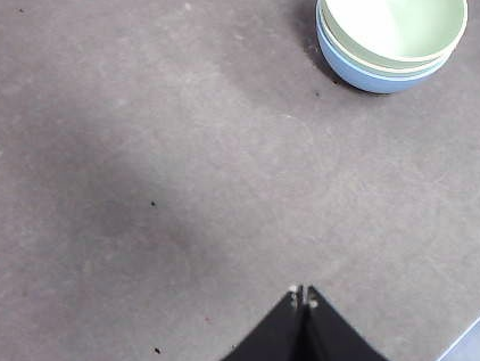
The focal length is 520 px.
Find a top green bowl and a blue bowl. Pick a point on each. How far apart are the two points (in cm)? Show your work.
Top green bowl: pixel (394, 6), depth ≈ 55.6 cm
Blue bowl: pixel (361, 79), depth ≈ 49.7 cm
Gap in the image plane ≈ 10.0 cm
Depth gap = 55.6 − 49.7 = 5.9 cm
Straight-line distance = √(gap in the image plane² + depth gap²) = √(10.0² + 5.9²) = 11.6 cm
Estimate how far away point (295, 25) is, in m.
0.552
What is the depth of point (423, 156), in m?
0.511
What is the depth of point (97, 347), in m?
0.396
